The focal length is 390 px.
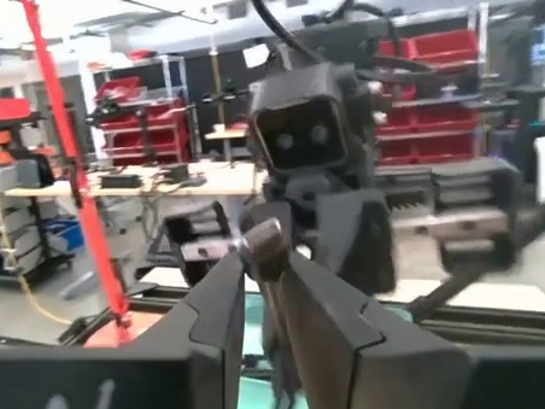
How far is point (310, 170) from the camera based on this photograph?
0.222 m

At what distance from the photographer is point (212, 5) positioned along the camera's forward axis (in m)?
5.014

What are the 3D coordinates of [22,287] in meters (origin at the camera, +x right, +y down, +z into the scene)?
(-1.876, 0.626, 2.734)

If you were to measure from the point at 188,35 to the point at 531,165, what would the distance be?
13.390ft

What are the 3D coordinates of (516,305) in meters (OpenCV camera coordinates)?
(0.375, 0.157, 0.643)

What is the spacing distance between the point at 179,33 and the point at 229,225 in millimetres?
5442

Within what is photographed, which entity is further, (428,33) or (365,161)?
(428,33)

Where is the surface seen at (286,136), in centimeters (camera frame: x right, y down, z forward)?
(0.7, -3.6, 21.3)

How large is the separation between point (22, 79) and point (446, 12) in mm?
4927

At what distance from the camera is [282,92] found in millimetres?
209

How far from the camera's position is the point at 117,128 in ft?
15.501

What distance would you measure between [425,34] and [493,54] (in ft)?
2.226

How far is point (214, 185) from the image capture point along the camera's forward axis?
2048 millimetres

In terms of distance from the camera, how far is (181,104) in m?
4.882

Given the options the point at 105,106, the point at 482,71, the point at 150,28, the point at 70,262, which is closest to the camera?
the point at 70,262

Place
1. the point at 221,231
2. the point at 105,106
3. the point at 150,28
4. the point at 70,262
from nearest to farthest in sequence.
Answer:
1. the point at 221,231
2. the point at 70,262
3. the point at 105,106
4. the point at 150,28

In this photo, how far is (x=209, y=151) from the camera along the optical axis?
16.346 ft

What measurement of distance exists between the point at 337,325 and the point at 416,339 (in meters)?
0.013

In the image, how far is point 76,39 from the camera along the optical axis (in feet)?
16.315

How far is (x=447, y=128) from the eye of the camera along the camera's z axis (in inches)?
161.45

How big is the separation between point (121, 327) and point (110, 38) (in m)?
5.469

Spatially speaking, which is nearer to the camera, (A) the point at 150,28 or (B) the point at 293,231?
(B) the point at 293,231

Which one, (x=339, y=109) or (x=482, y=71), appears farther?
(x=482, y=71)
